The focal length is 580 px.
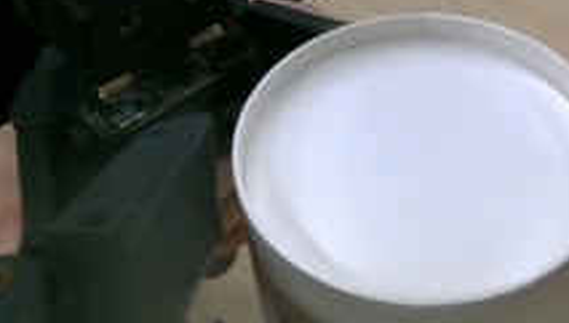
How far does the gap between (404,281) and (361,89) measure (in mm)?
33

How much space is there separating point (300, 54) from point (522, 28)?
281 millimetres

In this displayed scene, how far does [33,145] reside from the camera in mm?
143

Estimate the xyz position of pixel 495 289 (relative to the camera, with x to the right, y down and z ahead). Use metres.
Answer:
(0.027, 0.016, 0.072)

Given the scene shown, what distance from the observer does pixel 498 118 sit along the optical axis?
3.38 inches

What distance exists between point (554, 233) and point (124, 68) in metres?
0.113

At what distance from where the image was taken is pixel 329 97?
91 mm

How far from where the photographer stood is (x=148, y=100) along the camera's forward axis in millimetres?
149

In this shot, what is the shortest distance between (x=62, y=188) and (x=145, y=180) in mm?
68

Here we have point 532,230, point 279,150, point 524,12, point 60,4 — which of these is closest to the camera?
point 532,230

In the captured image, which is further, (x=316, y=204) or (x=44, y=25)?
(x=44, y=25)

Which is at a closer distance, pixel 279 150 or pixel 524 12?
pixel 279 150

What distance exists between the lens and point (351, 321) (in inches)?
3.12

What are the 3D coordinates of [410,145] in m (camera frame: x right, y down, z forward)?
(0.017, -0.002, 0.079)

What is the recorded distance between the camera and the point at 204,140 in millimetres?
90

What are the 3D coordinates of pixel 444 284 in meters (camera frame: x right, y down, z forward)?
(0.021, 0.016, 0.075)

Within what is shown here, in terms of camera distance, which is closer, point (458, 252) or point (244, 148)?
point (458, 252)

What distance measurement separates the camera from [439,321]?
75mm

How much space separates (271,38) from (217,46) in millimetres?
17

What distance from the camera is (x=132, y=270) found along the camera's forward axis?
0.223ft

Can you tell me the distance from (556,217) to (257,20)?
0.119m

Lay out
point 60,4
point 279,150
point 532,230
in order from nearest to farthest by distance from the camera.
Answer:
point 532,230 < point 279,150 < point 60,4

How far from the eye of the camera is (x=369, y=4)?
0.426 metres
